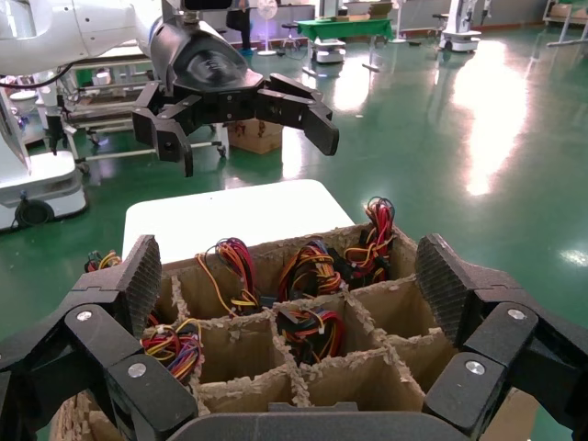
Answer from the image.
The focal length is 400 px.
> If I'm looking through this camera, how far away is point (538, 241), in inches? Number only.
93.8
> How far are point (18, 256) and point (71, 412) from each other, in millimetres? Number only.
2343
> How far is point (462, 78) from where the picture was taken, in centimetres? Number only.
520.1
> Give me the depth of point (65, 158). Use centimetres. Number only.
244.2
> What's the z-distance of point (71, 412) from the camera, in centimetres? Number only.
29.9
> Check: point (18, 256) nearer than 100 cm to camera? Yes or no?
No
